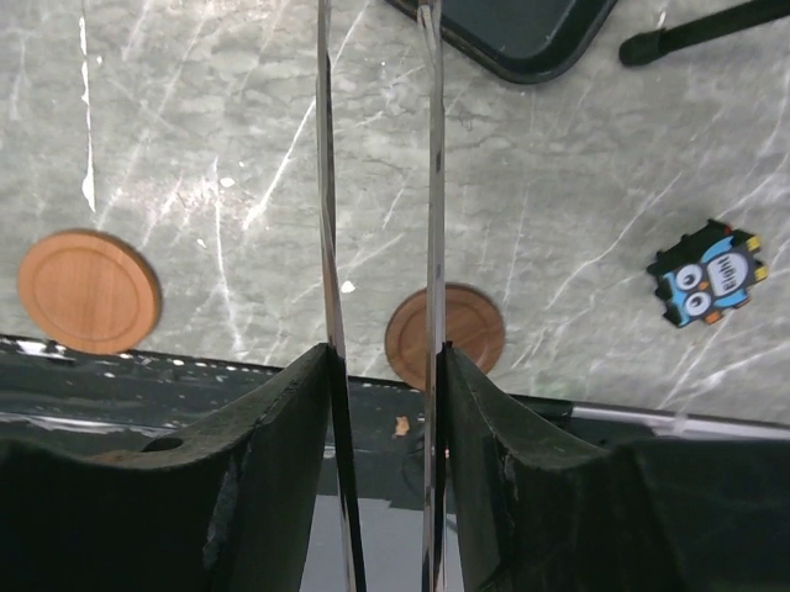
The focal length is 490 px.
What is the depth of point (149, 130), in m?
0.299
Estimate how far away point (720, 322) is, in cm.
38.5
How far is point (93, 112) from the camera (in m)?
0.292
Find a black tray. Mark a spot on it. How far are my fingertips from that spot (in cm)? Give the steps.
Where the fingertips would meet: pixel (386, 354), depth ≈ 14.9 cm
Black tray: pixel (527, 42), depth ≈ 29.6 cm
Forward = object depth - fingertip depth = 29.6 - 14.9 = 14.7 cm
Right of the fingertips ≈ 8.1 cm
Down from the fingertips ≈ -17.3 cm
Total distance = sqrt(forward^2 + right^2 + down^2) = sqrt(14.7^2 + 8.1^2 + (-17.3)^2) = 24.1 cm
